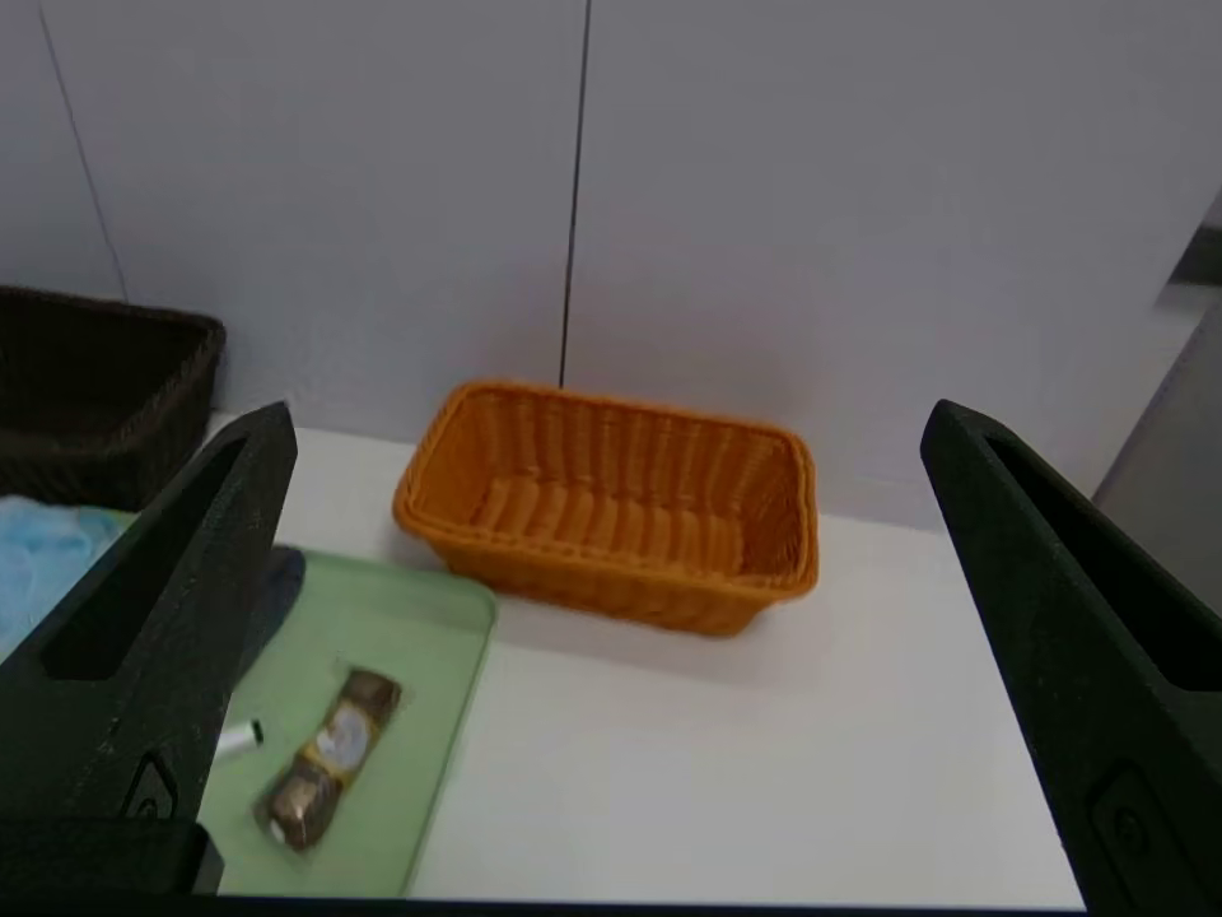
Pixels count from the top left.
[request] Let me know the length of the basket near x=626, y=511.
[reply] Approx. 29.5 centimeters.
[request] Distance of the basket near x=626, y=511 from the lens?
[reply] Approx. 70.3 centimeters.
